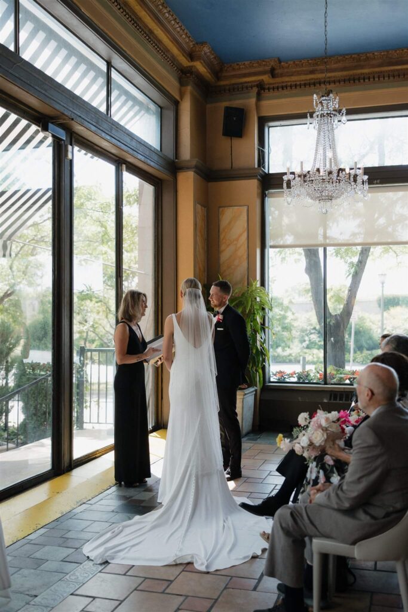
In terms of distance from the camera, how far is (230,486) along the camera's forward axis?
5.05 m

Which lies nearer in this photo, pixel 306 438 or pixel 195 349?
pixel 306 438

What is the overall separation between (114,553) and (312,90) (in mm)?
6257

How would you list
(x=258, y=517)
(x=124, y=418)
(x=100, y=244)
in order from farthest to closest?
(x=100, y=244), (x=124, y=418), (x=258, y=517)

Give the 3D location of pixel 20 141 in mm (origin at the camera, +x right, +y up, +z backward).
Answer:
(-1390, 1239, -4691)

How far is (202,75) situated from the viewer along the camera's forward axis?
25.1ft

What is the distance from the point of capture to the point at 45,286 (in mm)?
5031

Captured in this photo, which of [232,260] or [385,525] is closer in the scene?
[385,525]

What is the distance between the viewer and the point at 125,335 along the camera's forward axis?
190 inches

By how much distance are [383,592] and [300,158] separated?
597cm

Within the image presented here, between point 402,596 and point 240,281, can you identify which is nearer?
point 402,596

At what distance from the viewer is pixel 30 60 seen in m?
4.63

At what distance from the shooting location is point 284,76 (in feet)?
25.8

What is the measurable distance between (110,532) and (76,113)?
3.25m

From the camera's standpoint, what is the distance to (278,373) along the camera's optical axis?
803 cm

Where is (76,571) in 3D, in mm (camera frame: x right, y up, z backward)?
(-685, -1429, -3342)

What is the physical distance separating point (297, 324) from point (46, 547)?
4919mm

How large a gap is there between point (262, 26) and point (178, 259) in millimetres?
2751

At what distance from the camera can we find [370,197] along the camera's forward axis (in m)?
7.73

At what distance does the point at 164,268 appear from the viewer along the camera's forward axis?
24.6 ft

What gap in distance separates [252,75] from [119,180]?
263 centimetres

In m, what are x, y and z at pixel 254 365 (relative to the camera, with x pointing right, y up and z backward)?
(0.60, -0.71, -7.42)

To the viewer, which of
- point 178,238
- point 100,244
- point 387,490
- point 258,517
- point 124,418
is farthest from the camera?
point 178,238
